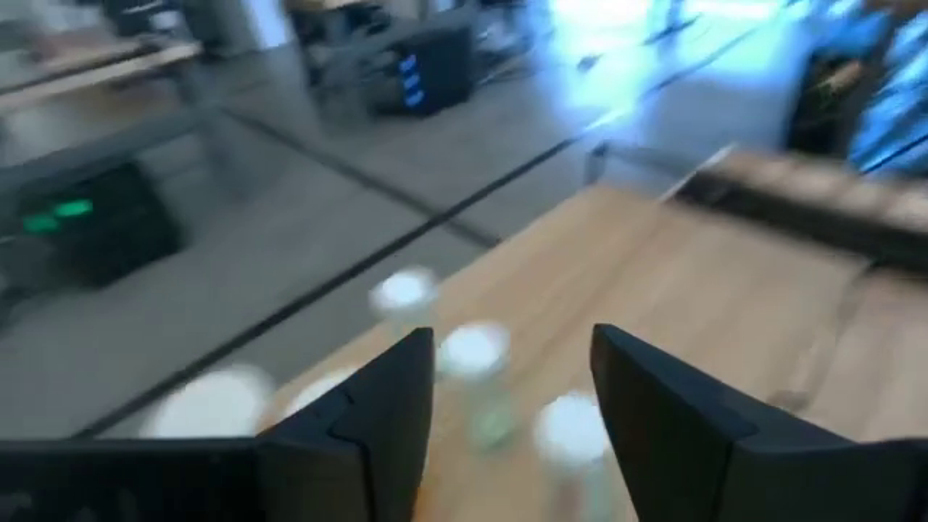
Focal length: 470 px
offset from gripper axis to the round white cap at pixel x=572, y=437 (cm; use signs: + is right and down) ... [+2.5, +5.4]
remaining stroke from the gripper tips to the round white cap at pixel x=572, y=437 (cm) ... 3.3
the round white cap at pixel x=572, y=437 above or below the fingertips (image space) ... below
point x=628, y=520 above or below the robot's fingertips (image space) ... below
